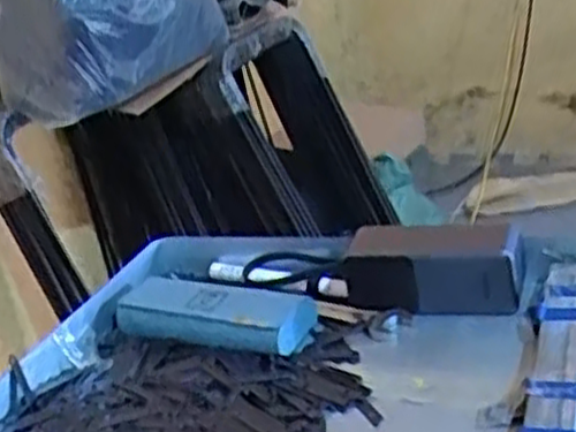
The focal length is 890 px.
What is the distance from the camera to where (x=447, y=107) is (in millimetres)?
2747

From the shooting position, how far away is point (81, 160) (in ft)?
5.803

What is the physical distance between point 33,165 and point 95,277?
263 millimetres

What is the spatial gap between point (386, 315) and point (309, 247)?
0.358 feet

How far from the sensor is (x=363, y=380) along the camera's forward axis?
618 mm

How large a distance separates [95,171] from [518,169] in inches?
61.78

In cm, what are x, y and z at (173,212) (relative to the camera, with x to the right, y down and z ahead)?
(-22.9, -0.7, 178.8)

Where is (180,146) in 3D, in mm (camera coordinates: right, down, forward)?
(-203, -130, 1681)

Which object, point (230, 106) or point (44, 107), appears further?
point (230, 106)

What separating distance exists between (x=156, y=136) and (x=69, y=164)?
0.204m

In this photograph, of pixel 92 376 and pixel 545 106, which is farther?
pixel 545 106

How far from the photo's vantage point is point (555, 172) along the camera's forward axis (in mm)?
2642

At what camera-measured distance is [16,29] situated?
137.5 cm

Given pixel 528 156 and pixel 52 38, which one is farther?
pixel 528 156

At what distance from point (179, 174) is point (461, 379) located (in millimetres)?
1188

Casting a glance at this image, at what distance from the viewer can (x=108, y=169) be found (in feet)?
5.807

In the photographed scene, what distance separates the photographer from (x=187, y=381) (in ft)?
2.103

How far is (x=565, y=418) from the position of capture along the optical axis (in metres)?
0.512

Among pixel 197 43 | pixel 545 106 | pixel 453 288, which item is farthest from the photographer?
pixel 545 106

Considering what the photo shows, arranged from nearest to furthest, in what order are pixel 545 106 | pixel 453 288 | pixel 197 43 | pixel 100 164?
pixel 453 288 < pixel 197 43 < pixel 100 164 < pixel 545 106

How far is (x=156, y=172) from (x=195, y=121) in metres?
0.170

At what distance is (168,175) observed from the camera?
1.738m

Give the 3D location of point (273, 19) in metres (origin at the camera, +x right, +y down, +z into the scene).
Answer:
(-0.028, -0.377, 1.697)
